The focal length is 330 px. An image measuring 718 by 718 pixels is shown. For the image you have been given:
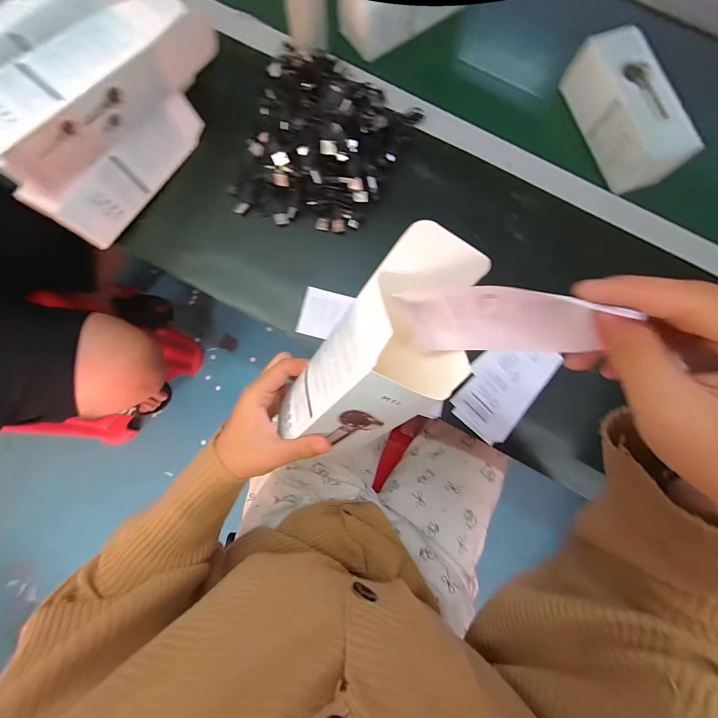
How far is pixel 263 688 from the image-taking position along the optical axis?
0.183 metres

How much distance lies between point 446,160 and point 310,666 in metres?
0.492

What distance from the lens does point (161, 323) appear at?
95.7cm

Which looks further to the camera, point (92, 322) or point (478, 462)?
point (92, 322)

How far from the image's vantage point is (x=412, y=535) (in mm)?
440

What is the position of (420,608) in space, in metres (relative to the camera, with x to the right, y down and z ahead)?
(0.051, 0.207, 0.269)

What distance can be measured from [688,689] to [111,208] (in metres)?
0.617

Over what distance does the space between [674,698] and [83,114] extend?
0.614 metres

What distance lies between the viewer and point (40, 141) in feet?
0.921

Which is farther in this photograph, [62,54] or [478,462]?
[478,462]

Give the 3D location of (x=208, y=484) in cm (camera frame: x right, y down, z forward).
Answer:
(-13.0, 10.9, 28.4)

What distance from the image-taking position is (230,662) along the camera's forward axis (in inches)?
7.60

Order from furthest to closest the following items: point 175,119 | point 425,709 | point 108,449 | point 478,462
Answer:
point 108,449 → point 478,462 → point 175,119 → point 425,709

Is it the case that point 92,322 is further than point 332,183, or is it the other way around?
point 92,322

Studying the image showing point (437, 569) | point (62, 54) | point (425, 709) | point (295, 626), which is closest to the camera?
point (425, 709)

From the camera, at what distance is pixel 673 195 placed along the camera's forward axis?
2.912 feet

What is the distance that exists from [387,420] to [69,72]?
39.9 cm

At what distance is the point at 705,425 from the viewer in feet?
0.413

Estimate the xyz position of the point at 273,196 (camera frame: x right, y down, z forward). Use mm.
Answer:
(-102, -194, 395)

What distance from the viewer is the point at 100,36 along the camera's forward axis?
11.69 inches

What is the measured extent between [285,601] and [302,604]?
0.043ft

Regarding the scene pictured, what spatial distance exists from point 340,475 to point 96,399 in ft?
1.437

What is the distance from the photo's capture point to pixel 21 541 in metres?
1.070
